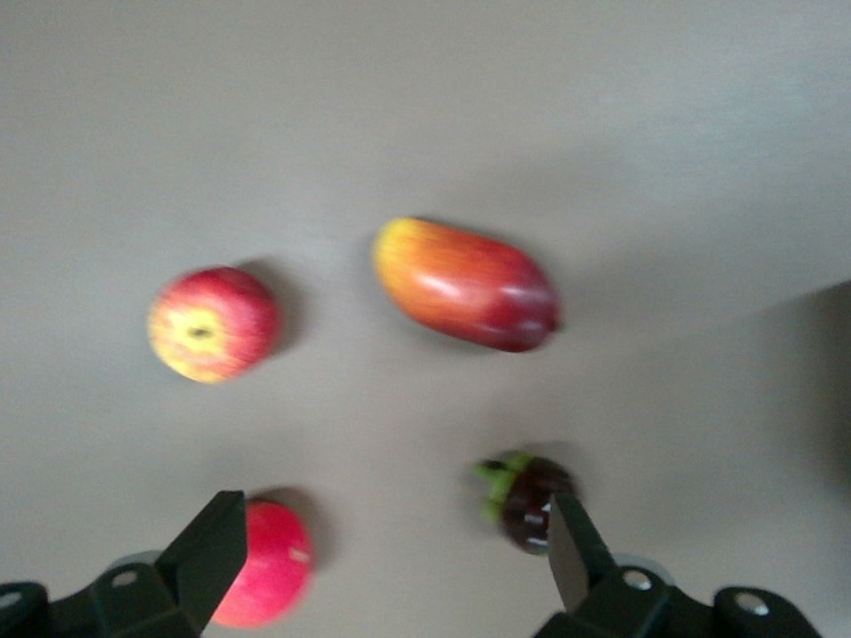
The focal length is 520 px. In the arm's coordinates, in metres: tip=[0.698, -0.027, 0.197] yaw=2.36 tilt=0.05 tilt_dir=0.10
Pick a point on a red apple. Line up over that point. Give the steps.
Red apple: at (273, 581)
Where the gripper would land: (424, 376)
Offset right in the image ≈ -0.099 m
Offset up in the image ≈ -0.122 m
Image right, in the arm's axes = (cos(yaw), sin(yaw)) = (cos(2.36), sin(2.36)) = (-0.710, 0.704)
Image up, in the arm's axes = (-sin(yaw), cos(yaw)) = (-0.704, -0.710)
Move = offset right × image right + offset up × image up = -0.099 × (-0.710, 0.704) + (-0.122) × (-0.704, -0.710) = (0.156, 0.017) m
Target = tip + move = (0.698, -0.027) + (0.156, 0.017) = (0.854, -0.010) m
Length of the move = √(0.156² + 0.017²) = 0.157 m
Already lined up (within 0.02 m)? 0.157 ≥ 0.02, so no
